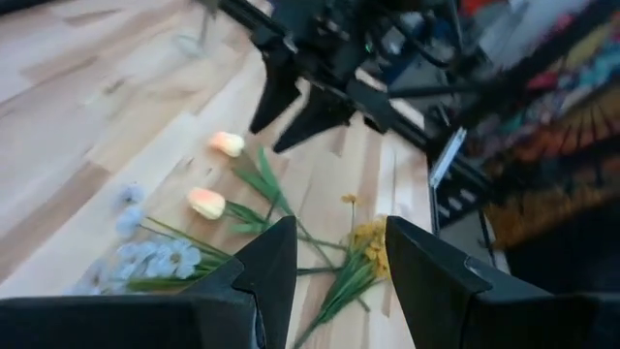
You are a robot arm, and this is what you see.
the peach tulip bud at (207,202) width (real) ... 41 millimetres
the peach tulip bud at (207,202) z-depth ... 363 millimetres
